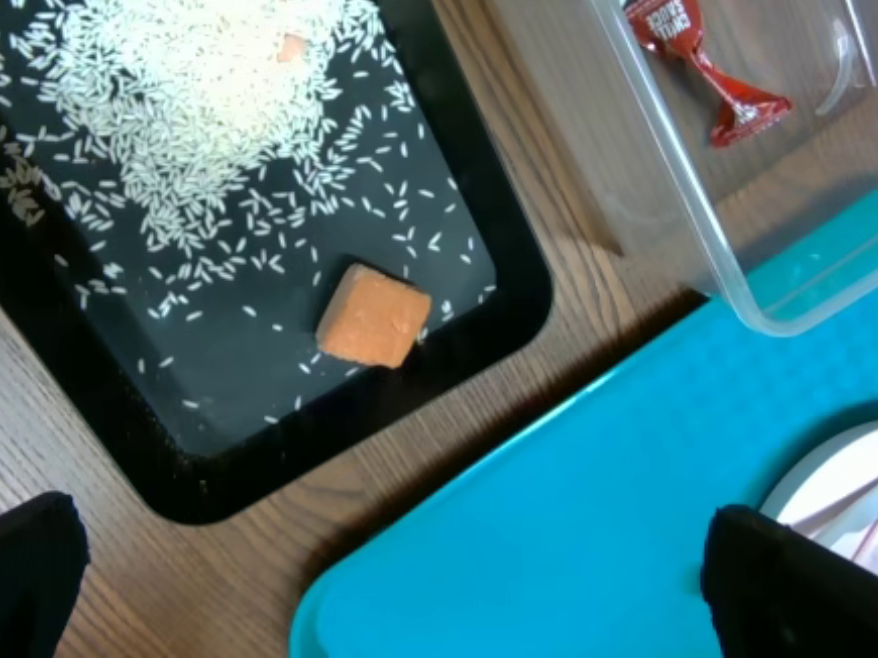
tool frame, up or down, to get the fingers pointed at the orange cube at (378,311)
The gripper should go down.
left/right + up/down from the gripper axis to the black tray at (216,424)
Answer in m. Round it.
The gripper should go 0.08 m left and 0.11 m down.
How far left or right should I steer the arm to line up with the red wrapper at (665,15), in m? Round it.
My estimate is 0.11 m right.
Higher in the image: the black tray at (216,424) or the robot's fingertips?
The black tray at (216,424) is higher in the image.
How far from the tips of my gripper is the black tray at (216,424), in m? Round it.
Close to 0.21 m.
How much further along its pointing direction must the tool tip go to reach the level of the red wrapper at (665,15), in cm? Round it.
Around 23 cm to go.
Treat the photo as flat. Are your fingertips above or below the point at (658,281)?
In the photo, the fingertips are below the point at (658,281).
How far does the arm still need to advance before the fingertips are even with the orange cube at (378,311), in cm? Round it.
About 17 cm, forward only.
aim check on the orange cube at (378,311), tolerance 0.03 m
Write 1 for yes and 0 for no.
0
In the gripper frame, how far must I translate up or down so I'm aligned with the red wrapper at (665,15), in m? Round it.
The gripper should go 0.06 m up.
